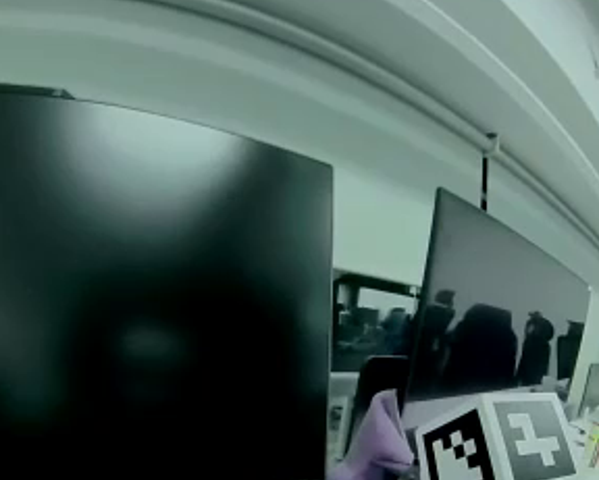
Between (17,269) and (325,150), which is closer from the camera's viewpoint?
(17,269)

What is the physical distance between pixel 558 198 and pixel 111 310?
1.848 m

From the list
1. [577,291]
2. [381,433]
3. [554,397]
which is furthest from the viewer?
[577,291]

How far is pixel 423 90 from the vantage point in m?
0.973

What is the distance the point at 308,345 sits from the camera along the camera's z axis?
0.722 ft

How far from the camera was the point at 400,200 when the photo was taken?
2.952 feet

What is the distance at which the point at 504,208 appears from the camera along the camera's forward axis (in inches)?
44.92

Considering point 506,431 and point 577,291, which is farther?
point 577,291

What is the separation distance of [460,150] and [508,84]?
0.895 feet

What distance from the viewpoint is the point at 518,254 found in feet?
1.352

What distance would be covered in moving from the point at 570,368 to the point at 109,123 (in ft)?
2.959

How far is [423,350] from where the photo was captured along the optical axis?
12.40 inches

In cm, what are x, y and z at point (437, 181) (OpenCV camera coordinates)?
(43.7, -20.0, 98.6)

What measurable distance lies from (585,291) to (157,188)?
84.4 cm

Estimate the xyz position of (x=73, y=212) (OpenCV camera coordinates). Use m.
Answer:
(-0.137, -0.023, 0.175)

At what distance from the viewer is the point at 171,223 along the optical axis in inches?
7.95

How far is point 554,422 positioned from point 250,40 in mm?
921

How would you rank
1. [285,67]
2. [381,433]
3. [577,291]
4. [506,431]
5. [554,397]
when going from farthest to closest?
[285,67] > [577,291] > [381,433] > [554,397] > [506,431]

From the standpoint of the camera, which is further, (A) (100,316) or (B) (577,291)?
(B) (577,291)

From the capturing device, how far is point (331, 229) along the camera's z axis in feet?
0.852

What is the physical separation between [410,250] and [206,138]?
77.6cm

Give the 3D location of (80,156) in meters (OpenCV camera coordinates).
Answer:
(-0.139, -0.060, 0.185)

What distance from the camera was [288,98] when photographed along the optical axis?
0.787m
